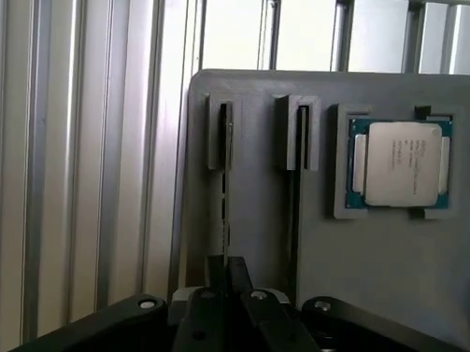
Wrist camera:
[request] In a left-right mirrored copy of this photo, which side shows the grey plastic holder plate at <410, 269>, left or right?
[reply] left
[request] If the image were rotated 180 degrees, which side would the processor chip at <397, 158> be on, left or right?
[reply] left
